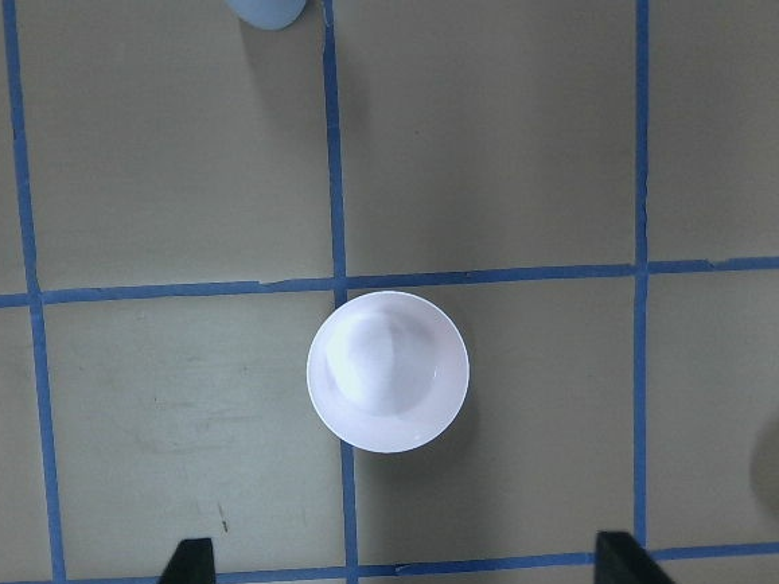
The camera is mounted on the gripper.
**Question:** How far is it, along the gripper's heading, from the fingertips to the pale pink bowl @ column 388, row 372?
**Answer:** 0.34 m

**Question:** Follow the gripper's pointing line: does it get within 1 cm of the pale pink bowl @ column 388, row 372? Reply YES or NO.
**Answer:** NO

